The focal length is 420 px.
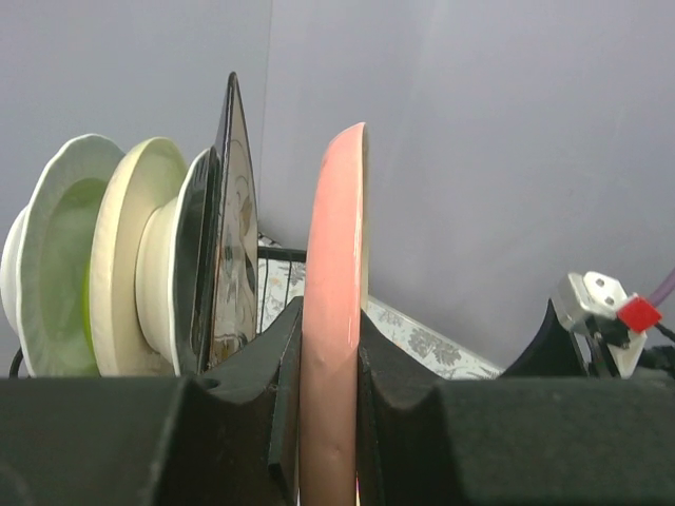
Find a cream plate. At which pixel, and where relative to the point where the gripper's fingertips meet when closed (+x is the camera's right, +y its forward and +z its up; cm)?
(127,242), offset (-11.7, 9.2, 2.6)

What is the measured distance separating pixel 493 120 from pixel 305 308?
50.0 centimetres

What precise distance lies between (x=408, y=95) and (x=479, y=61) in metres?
0.100

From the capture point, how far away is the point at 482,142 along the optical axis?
0.542m

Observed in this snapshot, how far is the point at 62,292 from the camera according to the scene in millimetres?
233

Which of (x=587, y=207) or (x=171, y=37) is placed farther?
(x=587, y=207)

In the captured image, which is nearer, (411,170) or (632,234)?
(632,234)

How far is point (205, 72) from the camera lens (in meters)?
0.546

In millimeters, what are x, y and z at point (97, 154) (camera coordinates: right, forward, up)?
(-153, 271, 68)

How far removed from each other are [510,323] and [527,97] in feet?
1.161

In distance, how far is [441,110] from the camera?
548 mm

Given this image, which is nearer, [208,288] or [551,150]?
[208,288]

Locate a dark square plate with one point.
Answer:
(234, 211)

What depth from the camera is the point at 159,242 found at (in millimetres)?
257

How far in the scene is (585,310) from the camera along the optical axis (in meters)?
0.277

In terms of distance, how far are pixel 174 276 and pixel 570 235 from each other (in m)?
0.518

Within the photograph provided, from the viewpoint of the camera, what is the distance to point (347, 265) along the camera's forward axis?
110mm

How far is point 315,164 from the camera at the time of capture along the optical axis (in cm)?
70.8

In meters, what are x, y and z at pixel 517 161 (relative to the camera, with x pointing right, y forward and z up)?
(0.243, 0.532, 0.123)
